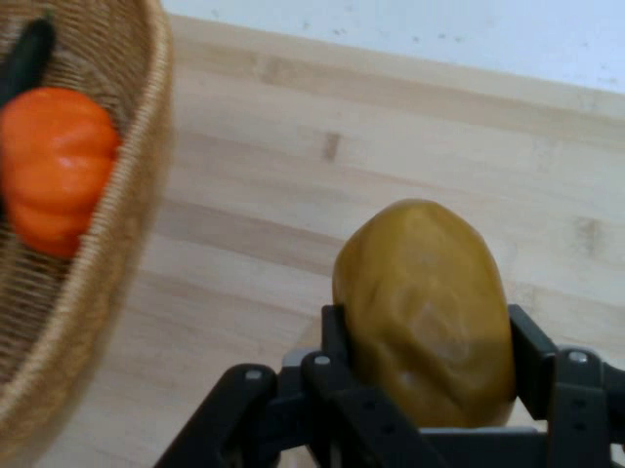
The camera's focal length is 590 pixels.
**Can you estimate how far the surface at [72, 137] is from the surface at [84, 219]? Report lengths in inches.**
1.5 inches

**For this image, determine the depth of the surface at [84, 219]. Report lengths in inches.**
11.0 inches

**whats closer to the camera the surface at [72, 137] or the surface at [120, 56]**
the surface at [72, 137]

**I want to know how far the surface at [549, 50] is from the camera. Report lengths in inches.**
15.2 inches

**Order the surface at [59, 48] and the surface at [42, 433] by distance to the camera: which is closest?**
the surface at [42, 433]

